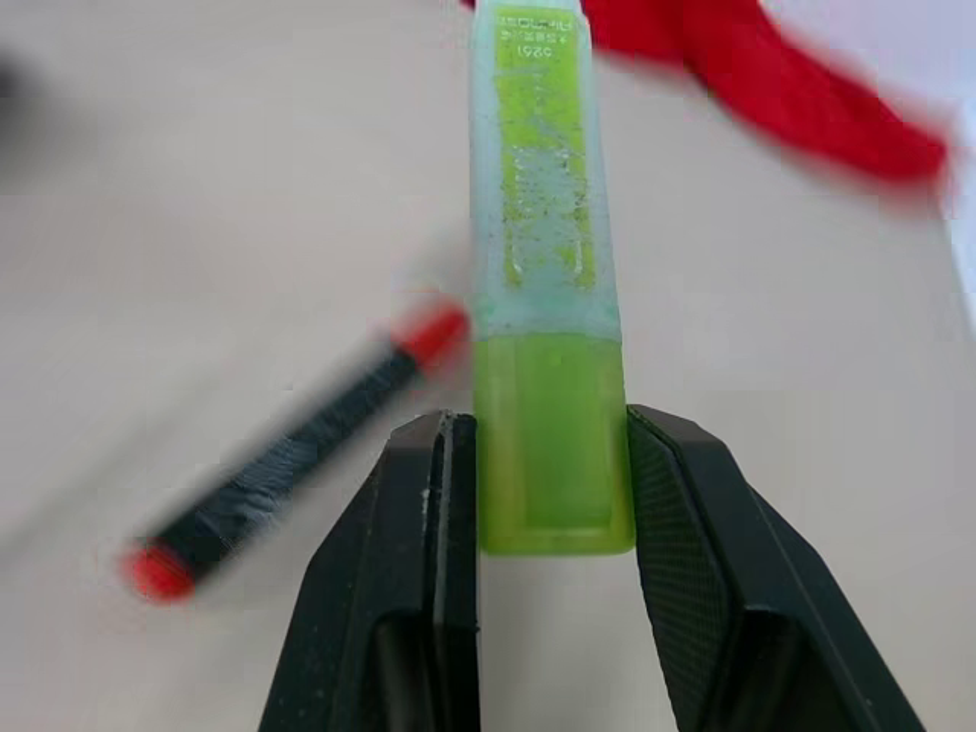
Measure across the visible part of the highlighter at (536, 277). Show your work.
Physical span ~ 2.3 cm
Opposite edges: (474, 280), (613, 275)
Apparent span = sqrt((613 - 474)**2 + (280 - 275)**2) = 139 px
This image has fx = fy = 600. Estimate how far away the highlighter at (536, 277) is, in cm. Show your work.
Distance = focal length * physical span / apparent span = 600 * 2.3 / 139 = 9.9 cm
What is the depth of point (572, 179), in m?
0.108
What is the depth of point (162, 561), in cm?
13.1
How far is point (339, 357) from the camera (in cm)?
19.5
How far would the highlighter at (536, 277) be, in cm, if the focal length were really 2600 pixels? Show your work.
Distance = focal length * physical span / apparent span = 2600 * 2.3 / 139 = 43.0 cm
